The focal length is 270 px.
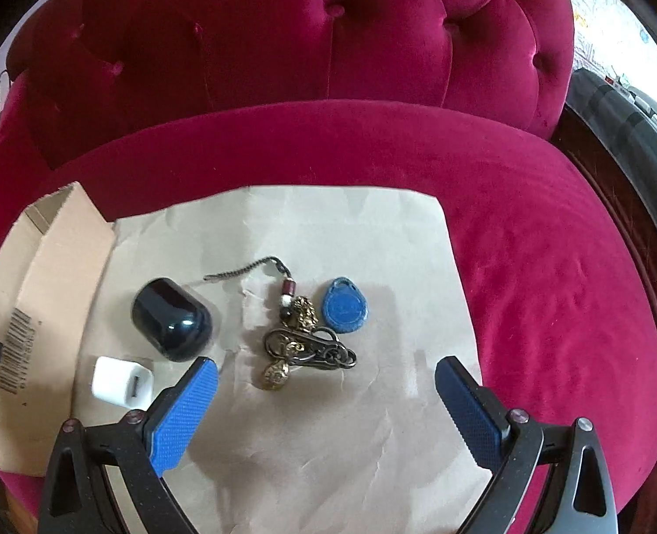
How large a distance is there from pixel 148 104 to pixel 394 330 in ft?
1.54

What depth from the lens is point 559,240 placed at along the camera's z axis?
19.1cm

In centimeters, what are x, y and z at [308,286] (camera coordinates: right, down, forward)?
(-1.2, 1.1, 15.9)

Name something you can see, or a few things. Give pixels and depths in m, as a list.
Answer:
- keychain (305, 341): 0.136 m

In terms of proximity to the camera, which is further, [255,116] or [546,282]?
[255,116]

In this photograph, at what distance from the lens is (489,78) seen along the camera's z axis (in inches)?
11.41

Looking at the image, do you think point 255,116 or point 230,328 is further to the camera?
point 255,116

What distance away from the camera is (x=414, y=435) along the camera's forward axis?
11.4cm

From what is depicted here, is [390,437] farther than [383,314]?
No

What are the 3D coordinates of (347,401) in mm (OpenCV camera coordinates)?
(10, 69, 126)

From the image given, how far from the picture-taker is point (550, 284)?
16.6 centimetres

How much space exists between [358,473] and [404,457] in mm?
25

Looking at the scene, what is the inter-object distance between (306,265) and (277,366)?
0.208 feet

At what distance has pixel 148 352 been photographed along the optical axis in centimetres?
13.5

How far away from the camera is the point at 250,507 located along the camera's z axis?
89 millimetres

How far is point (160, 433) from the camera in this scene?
0.190 feet

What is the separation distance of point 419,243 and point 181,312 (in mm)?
151

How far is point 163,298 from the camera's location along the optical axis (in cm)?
12.0
